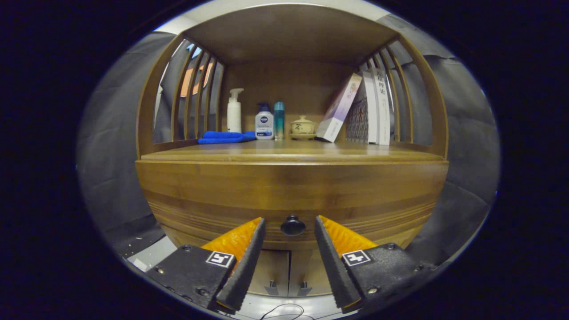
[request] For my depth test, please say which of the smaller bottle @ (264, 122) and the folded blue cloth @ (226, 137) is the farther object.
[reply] the smaller bottle
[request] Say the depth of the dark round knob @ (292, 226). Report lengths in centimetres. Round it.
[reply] 14 centimetres
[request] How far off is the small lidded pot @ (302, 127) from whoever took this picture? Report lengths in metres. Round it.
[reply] 0.42 metres
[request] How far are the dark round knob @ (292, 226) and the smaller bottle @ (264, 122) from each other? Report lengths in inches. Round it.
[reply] 16 inches
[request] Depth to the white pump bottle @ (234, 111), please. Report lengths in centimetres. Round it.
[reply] 41 centimetres
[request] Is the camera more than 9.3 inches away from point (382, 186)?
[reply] no
